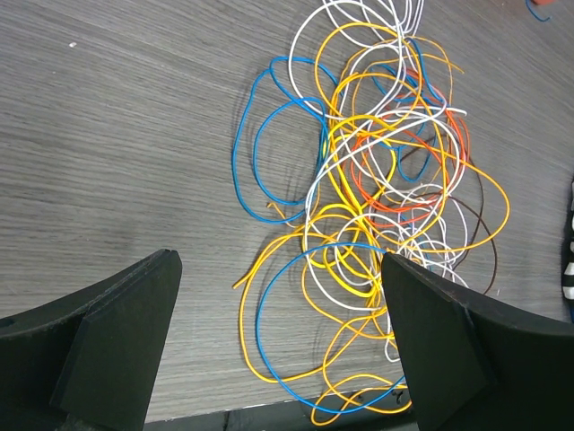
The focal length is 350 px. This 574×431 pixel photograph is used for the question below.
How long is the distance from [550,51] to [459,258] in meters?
0.33

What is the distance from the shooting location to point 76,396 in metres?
0.08

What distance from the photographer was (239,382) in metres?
0.25

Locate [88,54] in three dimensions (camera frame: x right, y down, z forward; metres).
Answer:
(-0.111, -0.091, 0.195)

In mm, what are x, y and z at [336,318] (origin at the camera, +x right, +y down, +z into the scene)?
(39, 80, 278)

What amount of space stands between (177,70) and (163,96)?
0.064 feet

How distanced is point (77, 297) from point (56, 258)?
123 mm

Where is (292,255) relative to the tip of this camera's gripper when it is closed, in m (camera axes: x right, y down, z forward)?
(0.007, 0.011, 0.123)

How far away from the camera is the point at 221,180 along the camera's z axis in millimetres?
239

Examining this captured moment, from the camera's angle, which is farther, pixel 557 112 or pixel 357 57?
pixel 557 112

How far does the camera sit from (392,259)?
0.14 meters

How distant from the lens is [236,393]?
252 millimetres

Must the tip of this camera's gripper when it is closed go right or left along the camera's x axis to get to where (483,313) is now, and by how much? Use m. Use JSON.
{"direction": "right", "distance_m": 0.048}

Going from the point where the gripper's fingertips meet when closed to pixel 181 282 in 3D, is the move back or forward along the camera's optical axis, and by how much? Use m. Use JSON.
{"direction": "forward", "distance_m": 0.078}

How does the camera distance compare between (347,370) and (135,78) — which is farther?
(347,370)

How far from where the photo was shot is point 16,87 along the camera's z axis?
0.18 metres

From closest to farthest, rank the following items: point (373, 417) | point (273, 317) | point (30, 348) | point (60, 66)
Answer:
point (30, 348) → point (60, 66) → point (273, 317) → point (373, 417)

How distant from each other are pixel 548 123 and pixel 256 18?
1.479 feet

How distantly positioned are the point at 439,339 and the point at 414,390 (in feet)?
0.09

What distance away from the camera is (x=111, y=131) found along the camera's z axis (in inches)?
7.99

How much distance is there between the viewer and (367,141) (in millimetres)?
295

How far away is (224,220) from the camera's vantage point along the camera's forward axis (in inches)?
9.52

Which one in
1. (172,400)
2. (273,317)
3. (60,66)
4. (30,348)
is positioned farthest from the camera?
(273,317)

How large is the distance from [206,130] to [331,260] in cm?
14.1

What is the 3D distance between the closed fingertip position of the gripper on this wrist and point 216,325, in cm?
11.7

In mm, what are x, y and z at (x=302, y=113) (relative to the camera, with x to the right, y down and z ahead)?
(11, -80, 271)

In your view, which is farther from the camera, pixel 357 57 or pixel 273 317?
pixel 357 57
